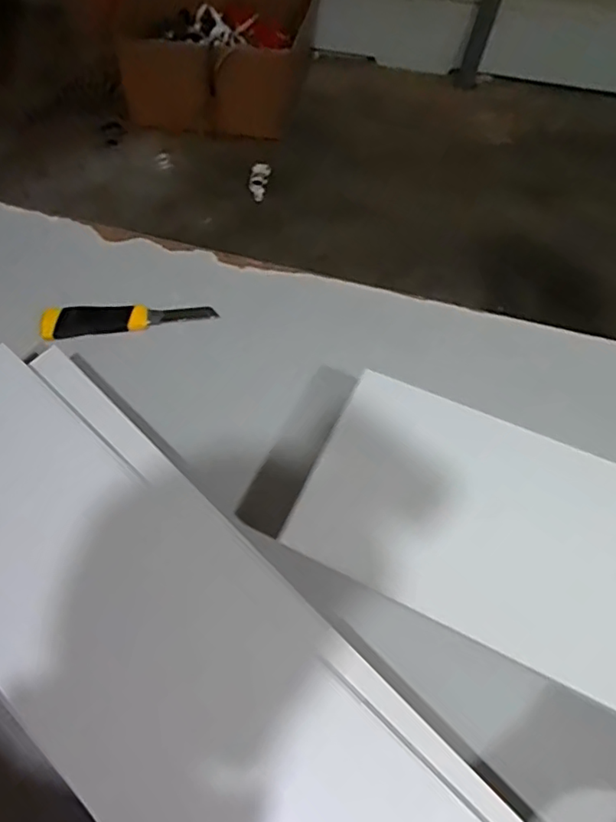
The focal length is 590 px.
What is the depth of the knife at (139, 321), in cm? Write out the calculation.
Edge pixels: (39, 324), (217, 312)
Physical size across the view ≈ 21.2 cm
Size in pixels = sqrt((217 - 39)^2 + (324 - 312)^2) = 178 px
Distance from the camera = focal length * physical size / size in pixels = 590 * 21.2 / 178 = 70.3 cm
